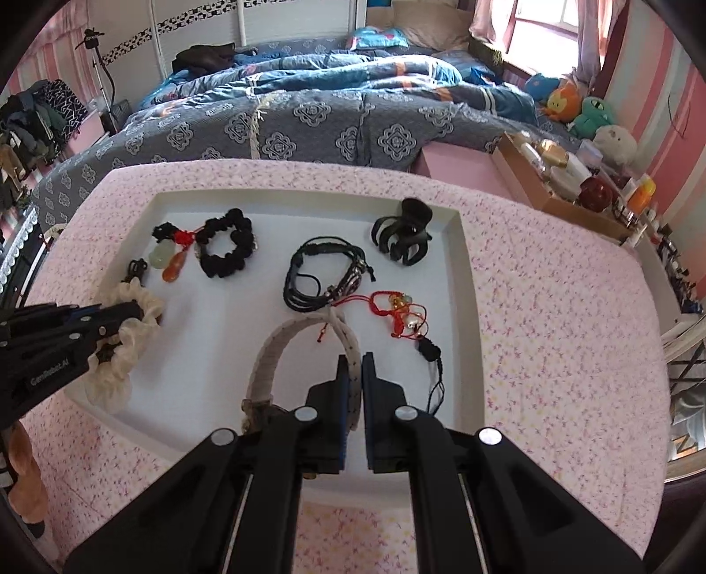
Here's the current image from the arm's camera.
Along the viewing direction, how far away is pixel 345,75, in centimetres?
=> 86 centimetres
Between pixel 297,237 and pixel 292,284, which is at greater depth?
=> Pixel 297,237
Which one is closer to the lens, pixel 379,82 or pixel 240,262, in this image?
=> Pixel 240,262
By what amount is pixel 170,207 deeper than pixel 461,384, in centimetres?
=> 8 centimetres
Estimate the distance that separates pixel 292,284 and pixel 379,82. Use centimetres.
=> 108 centimetres
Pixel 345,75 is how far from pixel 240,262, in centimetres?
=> 108 centimetres
